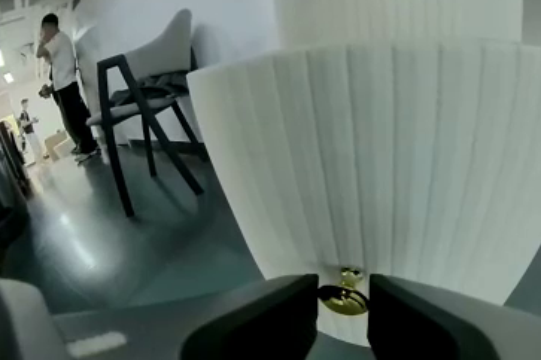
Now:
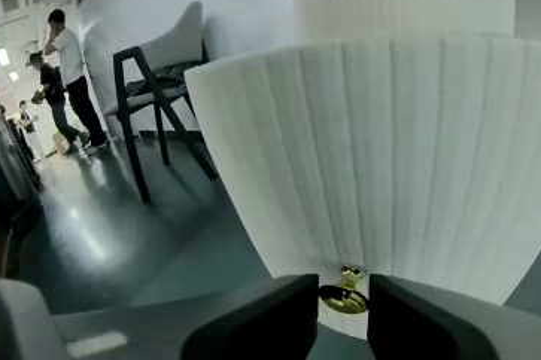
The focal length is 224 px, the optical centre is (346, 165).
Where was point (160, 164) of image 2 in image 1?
[147, 175]
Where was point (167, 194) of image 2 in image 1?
[154, 206]
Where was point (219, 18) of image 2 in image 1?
[210, 27]
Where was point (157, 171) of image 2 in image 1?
[144, 182]
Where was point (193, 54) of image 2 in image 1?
[180, 63]
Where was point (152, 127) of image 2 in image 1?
[141, 136]
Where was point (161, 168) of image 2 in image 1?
[148, 180]
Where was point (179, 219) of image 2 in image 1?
[166, 232]
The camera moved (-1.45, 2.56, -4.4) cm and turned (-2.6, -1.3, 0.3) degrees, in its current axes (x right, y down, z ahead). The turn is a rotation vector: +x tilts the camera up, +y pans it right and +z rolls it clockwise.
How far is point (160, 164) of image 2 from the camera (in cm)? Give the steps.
In image 1: (147, 175)
Lens distortion: too large to triangulate
Depth ≈ 109.4 cm
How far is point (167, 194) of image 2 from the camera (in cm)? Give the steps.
In image 1: (154, 206)
Lens distortion: too large to triangulate
Depth ≈ 84.0 cm
